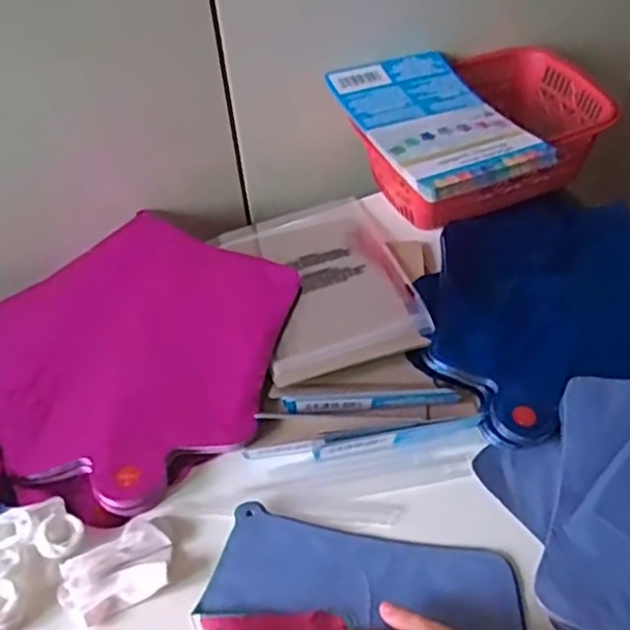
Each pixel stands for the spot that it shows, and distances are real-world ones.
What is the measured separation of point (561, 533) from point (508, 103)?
0.464 meters

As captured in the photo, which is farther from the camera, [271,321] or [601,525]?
[271,321]

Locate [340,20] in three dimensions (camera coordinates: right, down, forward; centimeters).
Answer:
(2.6, -28.9, 71.6)

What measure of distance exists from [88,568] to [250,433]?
0.128 meters

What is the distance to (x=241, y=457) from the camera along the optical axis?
0.467m

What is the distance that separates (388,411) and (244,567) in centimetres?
13.6

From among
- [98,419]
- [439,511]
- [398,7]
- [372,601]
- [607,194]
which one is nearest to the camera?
[372,601]

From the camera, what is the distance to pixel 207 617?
0.401 m

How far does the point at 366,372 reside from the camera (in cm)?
50.4

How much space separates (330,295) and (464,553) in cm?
23.4

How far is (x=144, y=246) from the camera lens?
0.606 m

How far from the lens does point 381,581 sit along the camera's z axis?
0.409 meters

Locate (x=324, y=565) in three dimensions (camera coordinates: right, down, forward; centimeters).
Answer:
(0.6, 15.2, 42.0)

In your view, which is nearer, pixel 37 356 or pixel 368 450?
pixel 368 450

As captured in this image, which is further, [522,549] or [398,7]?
[398,7]

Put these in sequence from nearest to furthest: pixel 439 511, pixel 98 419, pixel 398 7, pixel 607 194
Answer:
pixel 439 511 < pixel 98 419 < pixel 398 7 < pixel 607 194

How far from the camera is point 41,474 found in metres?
0.468

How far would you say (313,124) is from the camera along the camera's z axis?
746 millimetres

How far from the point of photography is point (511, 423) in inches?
18.07

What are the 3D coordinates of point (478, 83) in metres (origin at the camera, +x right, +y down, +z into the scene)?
(0.168, -0.237, 0.729)

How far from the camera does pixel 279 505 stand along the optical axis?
1.444 ft

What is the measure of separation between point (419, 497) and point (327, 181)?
0.395m

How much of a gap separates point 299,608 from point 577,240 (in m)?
0.394
